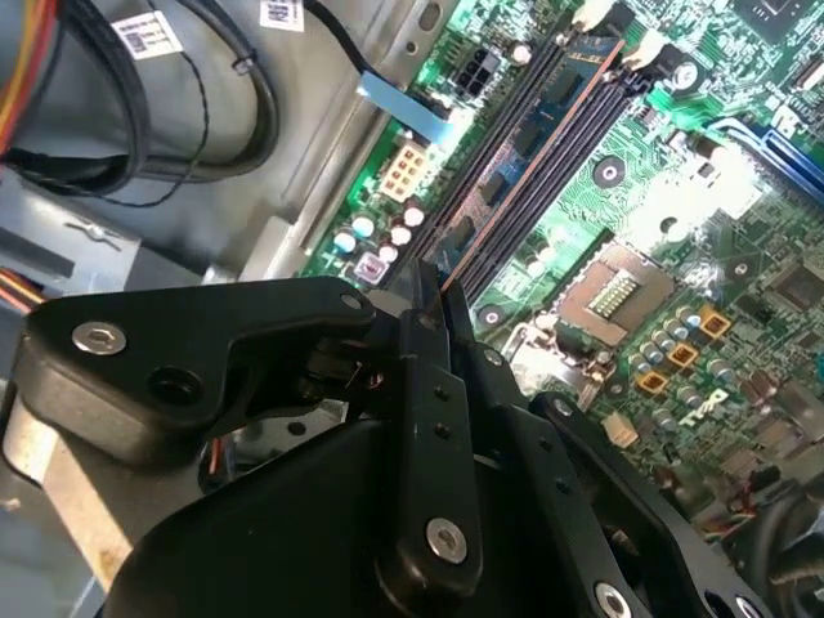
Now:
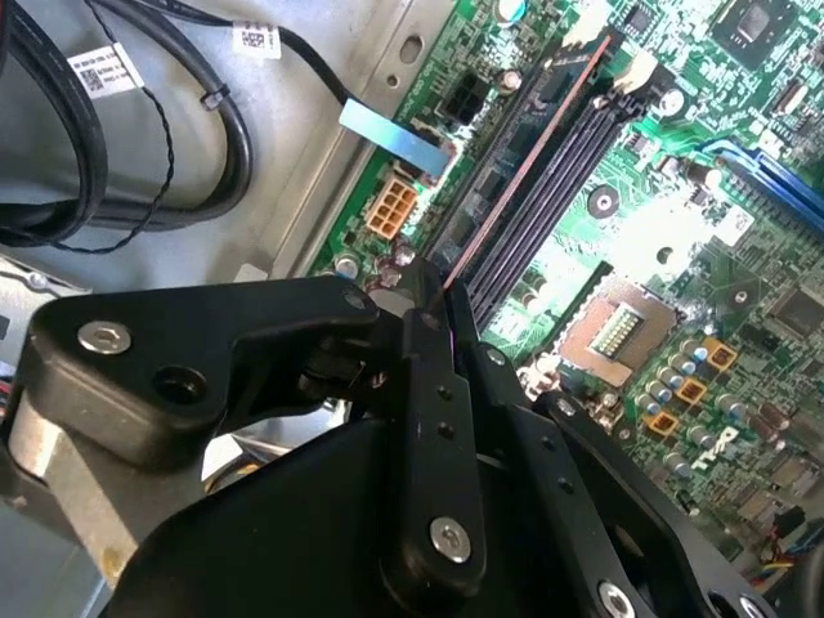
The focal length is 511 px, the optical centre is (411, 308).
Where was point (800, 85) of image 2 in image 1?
[822, 60]
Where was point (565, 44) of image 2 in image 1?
[575, 21]
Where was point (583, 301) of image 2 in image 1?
[584, 266]
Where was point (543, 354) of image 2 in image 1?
[543, 312]
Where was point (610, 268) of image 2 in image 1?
[612, 235]
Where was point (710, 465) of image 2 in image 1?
[697, 422]
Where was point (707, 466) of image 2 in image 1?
[694, 423]
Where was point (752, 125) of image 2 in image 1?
[768, 100]
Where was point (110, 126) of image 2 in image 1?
[152, 86]
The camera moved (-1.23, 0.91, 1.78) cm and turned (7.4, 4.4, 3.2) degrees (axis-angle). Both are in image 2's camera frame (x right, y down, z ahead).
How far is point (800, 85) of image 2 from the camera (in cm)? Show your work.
Match in image 1: (822, 60)
Lens distortion: small
Corrected for the turn = (822, 60) rotated by (-7.4, -4.4, -3.2) degrees = (731, 129)
Shift in x = 731 - 800 = -69 px
Pixels from centre = 731 - 411 = 320 px
Depth = (focal length · move right - pixels from centre · move ahead) / shift = (511 · (-1.23) - 320 · 1.78) / (-69) = (-628.53 - 569.6) / (-69) = -1198.13 / (-69) = 17.4 cm
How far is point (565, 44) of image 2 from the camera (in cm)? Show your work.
Match in image 1: (575, 21)
Lens distortion: small
Corrected for the turn = (575, 21) rotated by (-7.4, -4.4, -3.2) degrees = (511, 100)
Shift in y = 100 - 44 = 56 px
Pixels from centre = 100 - 308 = -208 px
Depth = (focal length · move down - pixels from centre · move ahead) / shift = (511 · 0.91 - (-208) · 1.78) / 56 = (465.01 - (-370.24)) / 56 = 835.25 / 56 = 14.9 cm
